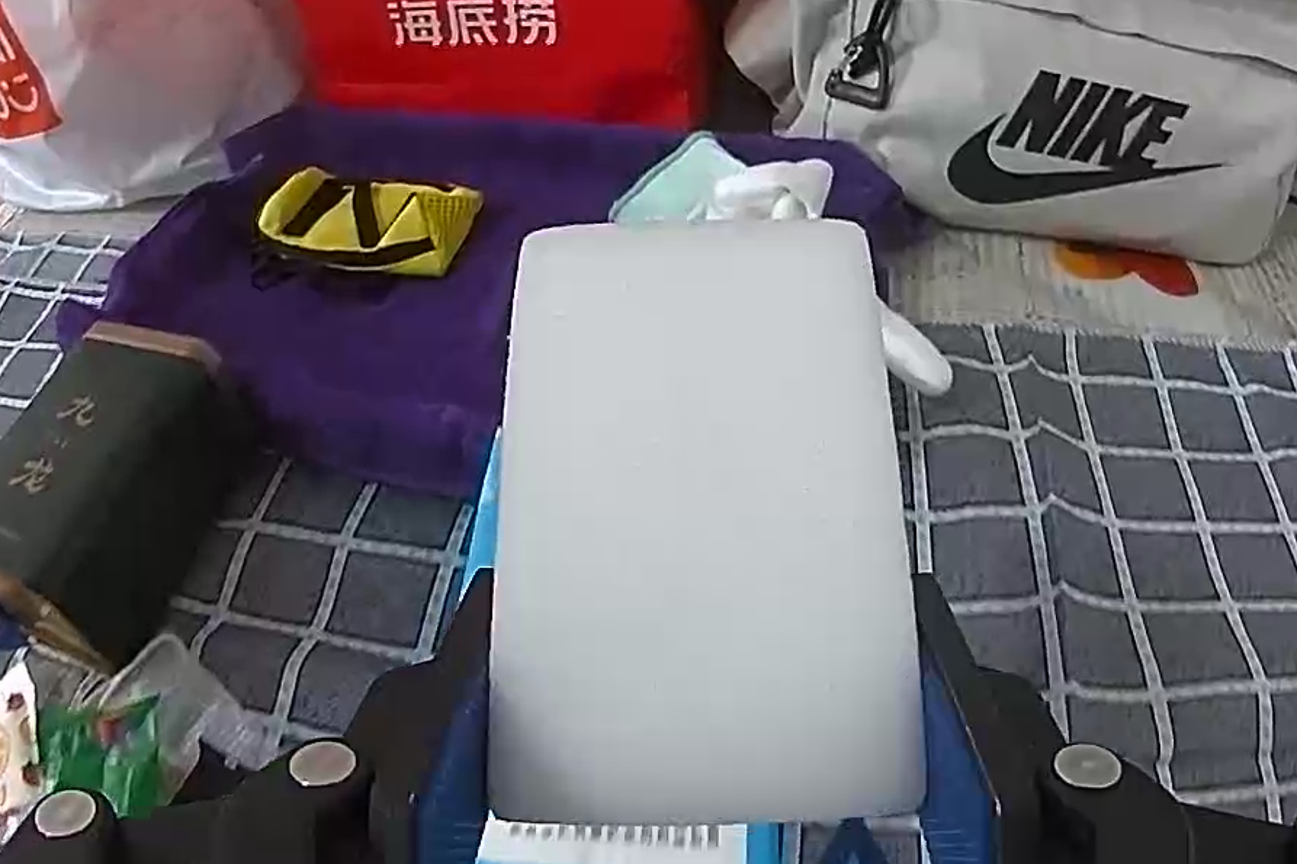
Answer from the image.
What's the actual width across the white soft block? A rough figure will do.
Approx. 50 millimetres

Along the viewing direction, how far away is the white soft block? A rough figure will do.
Approx. 104 millimetres

